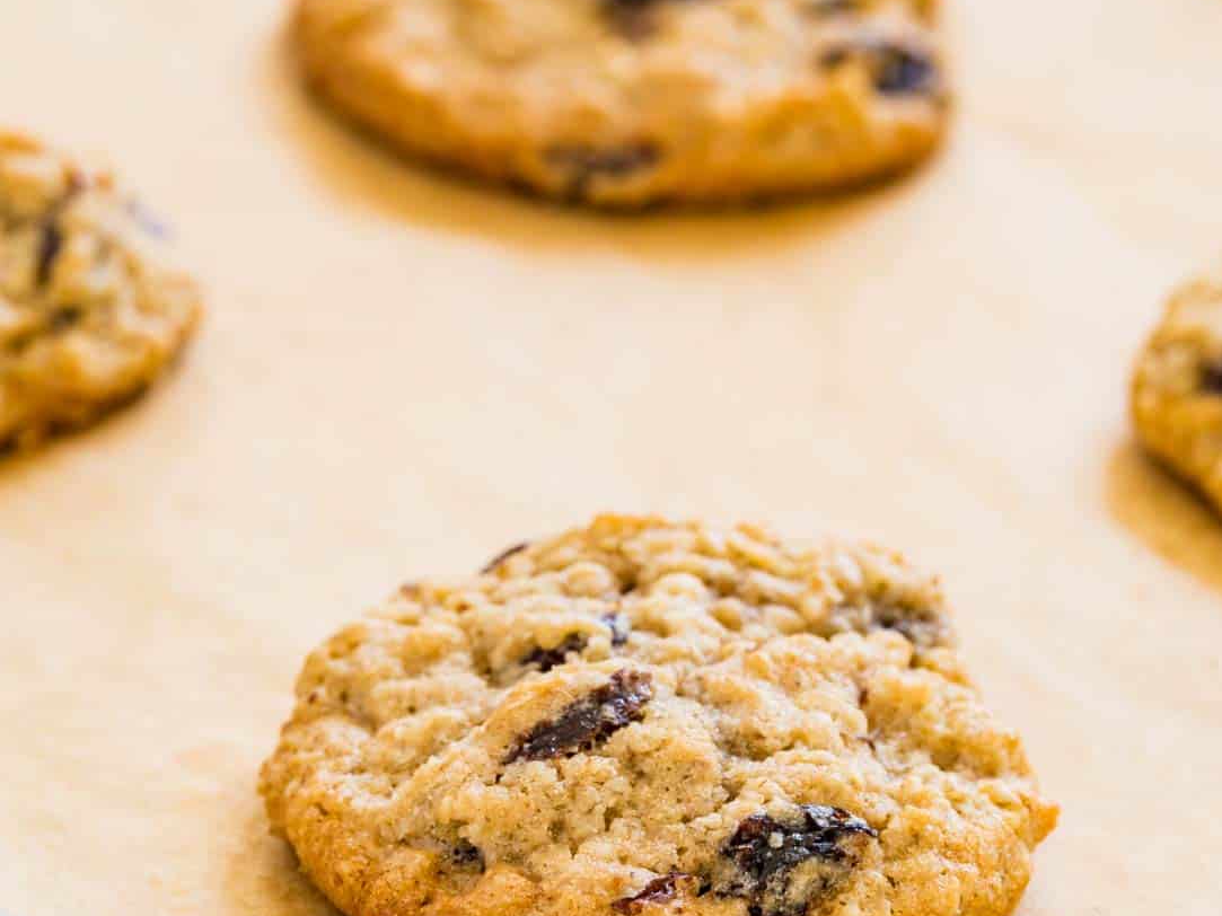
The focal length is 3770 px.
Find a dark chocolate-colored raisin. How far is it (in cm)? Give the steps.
Pixel: (788, 861)
Opposite edges: (709, 891), (869, 827)
Span in the image = sqrt((869 - 709)^2 + (891 - 827)^2) = 172 px
Physical span: about 1.5 cm
Distance = focal length * physical span / span in the image = 3770 * 1.5 / 172 = 32.9 cm
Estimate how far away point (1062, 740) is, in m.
0.359
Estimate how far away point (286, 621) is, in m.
0.375
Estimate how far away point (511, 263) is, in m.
0.436
